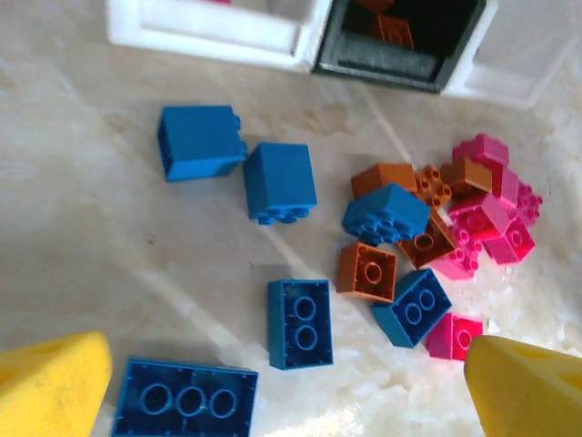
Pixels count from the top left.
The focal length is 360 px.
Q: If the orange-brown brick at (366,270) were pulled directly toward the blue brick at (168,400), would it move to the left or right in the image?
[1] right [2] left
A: 2
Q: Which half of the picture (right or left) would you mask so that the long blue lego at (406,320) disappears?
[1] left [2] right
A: 2
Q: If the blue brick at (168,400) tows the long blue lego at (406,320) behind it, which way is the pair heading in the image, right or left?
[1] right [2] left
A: 2
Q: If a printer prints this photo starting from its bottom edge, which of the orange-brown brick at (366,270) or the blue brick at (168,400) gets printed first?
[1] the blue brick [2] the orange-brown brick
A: 1
